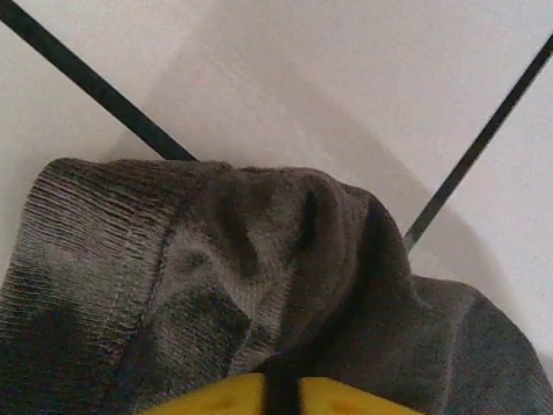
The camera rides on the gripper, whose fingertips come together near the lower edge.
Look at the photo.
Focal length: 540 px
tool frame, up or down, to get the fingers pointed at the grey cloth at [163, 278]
up

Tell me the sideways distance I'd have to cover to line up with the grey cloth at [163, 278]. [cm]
2.0 to the left

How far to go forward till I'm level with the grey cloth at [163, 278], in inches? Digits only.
0.3

